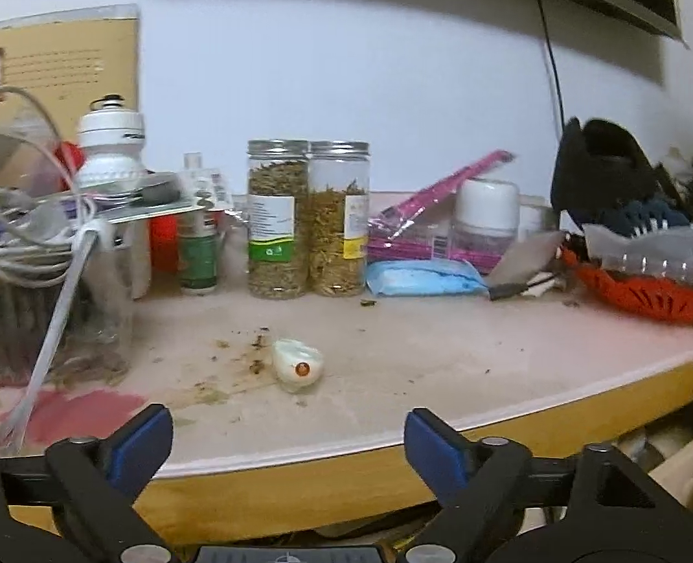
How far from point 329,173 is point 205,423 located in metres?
0.273

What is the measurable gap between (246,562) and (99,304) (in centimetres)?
27.0

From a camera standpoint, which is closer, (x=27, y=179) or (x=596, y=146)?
(x=27, y=179)

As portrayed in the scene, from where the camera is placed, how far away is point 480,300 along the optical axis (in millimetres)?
465

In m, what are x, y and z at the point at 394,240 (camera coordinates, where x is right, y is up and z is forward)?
(0.053, 0.046, 0.530)

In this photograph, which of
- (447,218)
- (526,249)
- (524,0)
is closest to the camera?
(526,249)

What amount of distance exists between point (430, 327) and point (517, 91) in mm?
488

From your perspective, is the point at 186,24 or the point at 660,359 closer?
the point at 660,359

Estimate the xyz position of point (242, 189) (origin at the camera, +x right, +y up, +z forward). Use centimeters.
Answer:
(-12.5, 11.3, 57.2)

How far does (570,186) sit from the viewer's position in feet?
1.565

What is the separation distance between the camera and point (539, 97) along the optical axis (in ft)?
2.298

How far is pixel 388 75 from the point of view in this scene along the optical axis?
60.8cm

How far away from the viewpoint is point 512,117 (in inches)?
27.20

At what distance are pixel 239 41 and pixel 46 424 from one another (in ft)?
1.610

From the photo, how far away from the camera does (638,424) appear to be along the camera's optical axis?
333 millimetres

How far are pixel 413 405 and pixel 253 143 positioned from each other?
0.894 feet

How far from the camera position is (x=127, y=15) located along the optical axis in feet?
1.535

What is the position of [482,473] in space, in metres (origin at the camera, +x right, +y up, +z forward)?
(0.027, -0.037, 0.087)

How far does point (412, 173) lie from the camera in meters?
0.652

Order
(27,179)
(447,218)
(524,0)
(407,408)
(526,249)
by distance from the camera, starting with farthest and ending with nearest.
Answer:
(524,0)
(447,218)
(526,249)
(27,179)
(407,408)

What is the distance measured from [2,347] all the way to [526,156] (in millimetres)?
730

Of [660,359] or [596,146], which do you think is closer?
[660,359]

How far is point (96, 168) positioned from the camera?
0.385m
